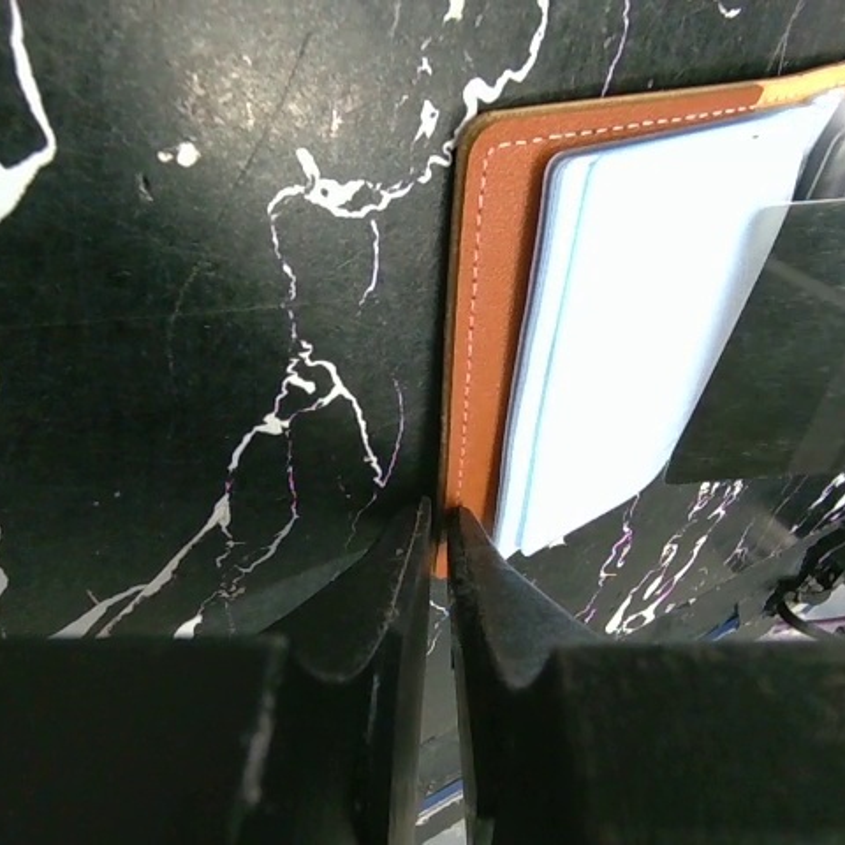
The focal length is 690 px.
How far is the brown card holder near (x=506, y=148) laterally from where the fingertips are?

Right 1 cm

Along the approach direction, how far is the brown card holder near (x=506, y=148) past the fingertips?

Roughly 1 cm

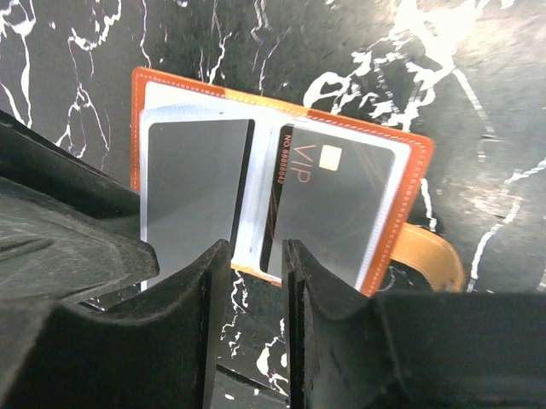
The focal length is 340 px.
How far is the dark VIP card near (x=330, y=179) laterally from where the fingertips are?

Right 4 cm

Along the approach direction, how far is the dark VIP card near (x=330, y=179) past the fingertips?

Roughly 3 cm

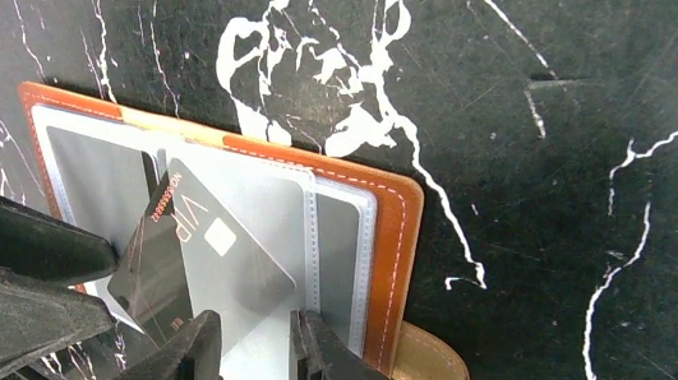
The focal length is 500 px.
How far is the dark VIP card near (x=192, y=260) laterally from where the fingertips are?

Left 2 cm

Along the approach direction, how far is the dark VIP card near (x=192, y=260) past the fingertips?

Roughly 3 cm

